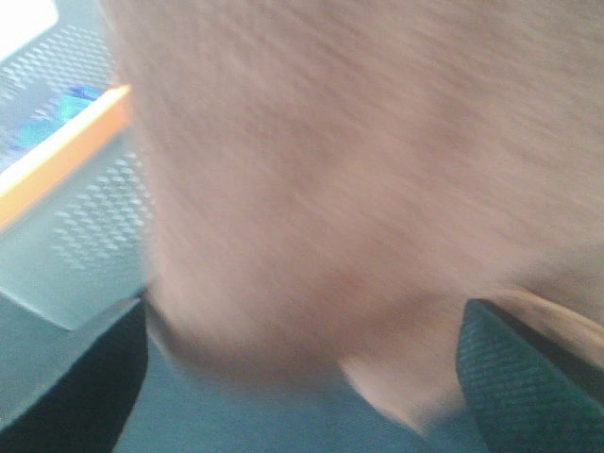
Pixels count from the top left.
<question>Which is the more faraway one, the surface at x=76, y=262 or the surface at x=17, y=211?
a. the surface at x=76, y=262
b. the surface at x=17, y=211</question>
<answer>a</answer>
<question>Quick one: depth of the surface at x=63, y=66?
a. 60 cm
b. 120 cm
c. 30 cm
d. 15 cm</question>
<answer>a</answer>
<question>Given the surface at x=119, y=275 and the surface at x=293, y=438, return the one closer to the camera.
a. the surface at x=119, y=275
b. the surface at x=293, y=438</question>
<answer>b</answer>
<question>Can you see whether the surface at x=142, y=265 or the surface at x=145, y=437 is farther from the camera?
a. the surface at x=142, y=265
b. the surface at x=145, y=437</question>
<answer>a</answer>
